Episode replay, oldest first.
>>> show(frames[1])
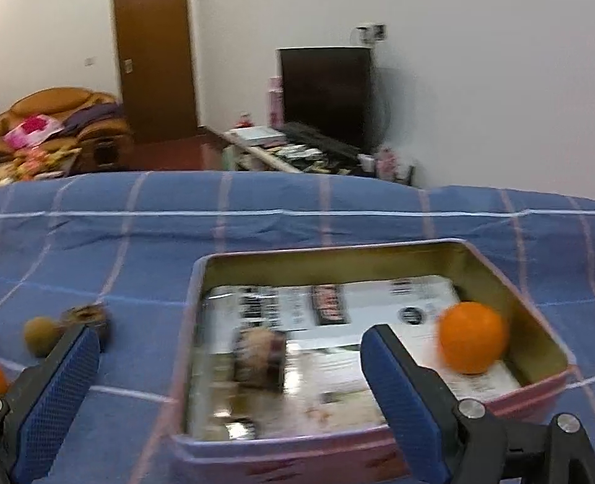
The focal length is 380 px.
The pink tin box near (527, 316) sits 195 mm from the camera.
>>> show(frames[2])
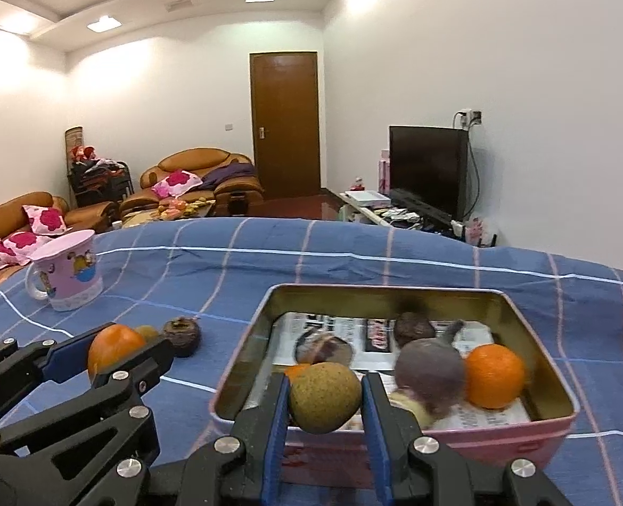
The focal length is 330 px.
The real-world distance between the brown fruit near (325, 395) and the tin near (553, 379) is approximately 150 mm.
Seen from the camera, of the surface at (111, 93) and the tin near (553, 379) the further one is the surface at (111, 93).
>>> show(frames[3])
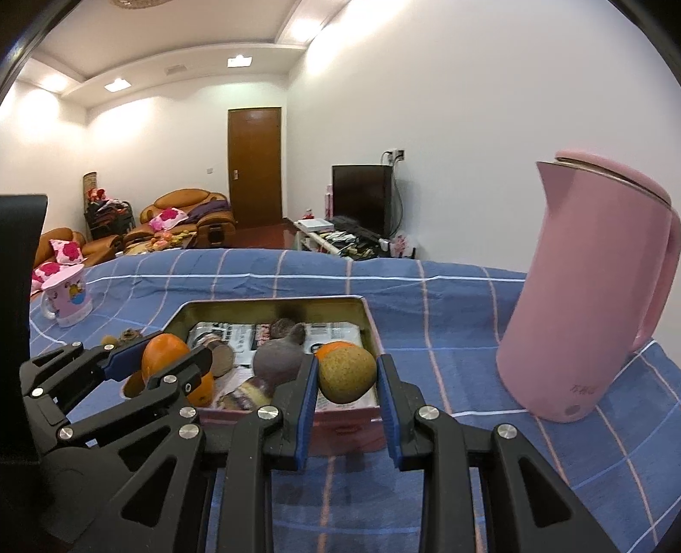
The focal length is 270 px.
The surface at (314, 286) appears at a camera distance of 313 mm.
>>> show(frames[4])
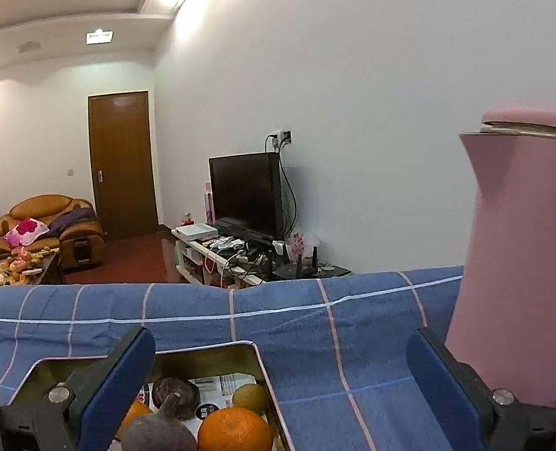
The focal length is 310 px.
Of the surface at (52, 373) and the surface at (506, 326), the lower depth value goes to the surface at (506, 326).
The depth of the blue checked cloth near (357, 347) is 255 mm.
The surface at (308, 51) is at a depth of 1367 mm.
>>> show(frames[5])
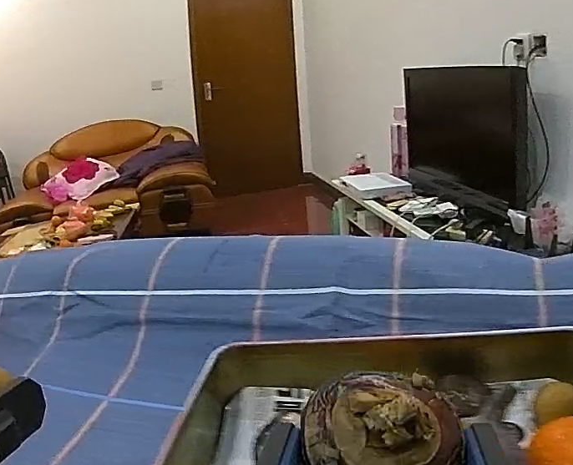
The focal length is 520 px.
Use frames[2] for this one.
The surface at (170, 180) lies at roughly 3321 mm from the camera.
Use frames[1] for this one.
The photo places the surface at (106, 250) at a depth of 315 mm.
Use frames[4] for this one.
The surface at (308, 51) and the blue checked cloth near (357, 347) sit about 1483 mm from each other.
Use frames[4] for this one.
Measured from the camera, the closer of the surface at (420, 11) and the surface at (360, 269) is the surface at (420, 11).
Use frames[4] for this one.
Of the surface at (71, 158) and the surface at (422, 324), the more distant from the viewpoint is the surface at (71, 158).
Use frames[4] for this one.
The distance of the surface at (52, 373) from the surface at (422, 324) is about 344 mm.
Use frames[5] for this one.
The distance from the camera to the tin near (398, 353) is 255 mm.
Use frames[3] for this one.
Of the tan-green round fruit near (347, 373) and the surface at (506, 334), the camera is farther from the surface at (506, 334).
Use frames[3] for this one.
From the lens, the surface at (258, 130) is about 3706 mm away.
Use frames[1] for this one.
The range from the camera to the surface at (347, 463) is 138 mm.
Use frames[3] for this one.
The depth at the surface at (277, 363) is 179 mm.
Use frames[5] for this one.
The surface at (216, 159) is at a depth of 4380 mm.
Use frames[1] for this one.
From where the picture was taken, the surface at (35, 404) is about 63 mm away.
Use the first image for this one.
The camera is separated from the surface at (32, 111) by 2893 mm.
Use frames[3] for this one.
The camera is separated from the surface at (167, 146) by 3124 mm.
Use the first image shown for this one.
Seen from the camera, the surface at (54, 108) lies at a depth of 3006 mm.
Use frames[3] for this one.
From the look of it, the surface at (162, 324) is 289 mm from the camera.
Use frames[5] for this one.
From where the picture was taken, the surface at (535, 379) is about 250 mm away.
